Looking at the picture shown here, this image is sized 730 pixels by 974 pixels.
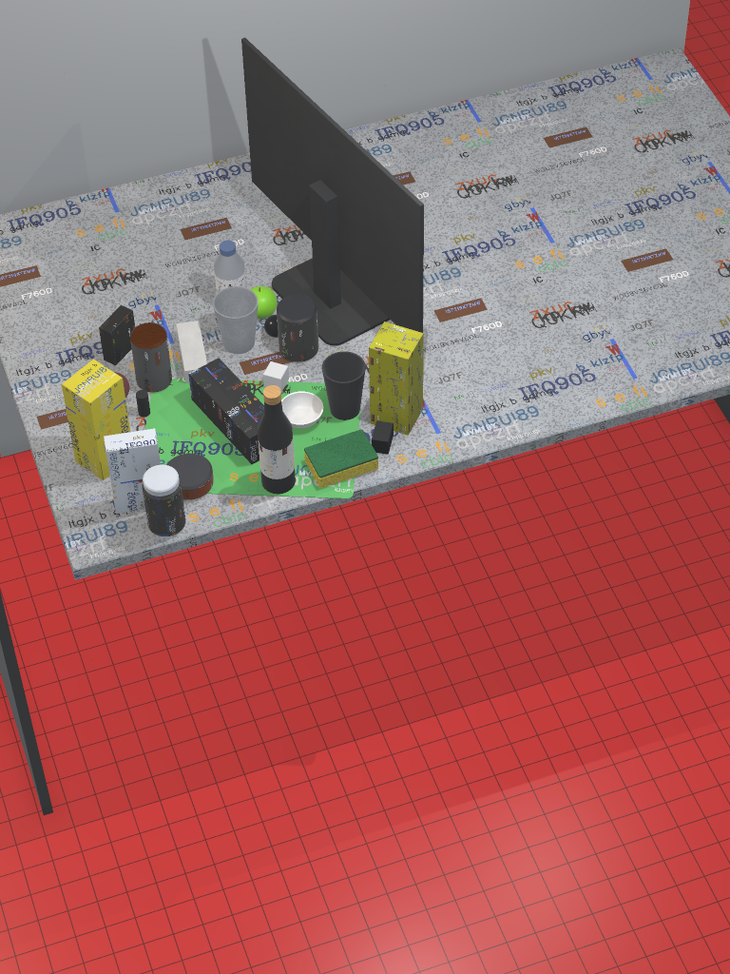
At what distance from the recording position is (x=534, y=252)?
13.503ft

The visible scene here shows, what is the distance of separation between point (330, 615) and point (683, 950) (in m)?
1.018

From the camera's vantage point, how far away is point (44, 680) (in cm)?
432.3

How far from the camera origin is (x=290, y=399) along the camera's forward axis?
12.620 ft

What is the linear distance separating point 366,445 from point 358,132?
887mm

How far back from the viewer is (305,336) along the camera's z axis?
3883mm

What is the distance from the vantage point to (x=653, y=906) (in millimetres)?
3967

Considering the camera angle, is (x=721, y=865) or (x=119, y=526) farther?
(x=721, y=865)

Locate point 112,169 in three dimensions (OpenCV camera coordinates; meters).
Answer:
(-0.502, -0.631, 4.226)

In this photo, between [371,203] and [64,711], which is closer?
[371,203]

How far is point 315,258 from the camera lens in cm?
396.1

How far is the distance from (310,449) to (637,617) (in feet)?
3.244

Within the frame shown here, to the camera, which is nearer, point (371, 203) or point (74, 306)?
point (371, 203)

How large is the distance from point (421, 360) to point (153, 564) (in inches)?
40.24

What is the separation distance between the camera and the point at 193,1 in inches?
157.32

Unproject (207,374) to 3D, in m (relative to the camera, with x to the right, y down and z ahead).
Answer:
(-0.283, -0.203, 3.820)

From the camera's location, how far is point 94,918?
13.025ft
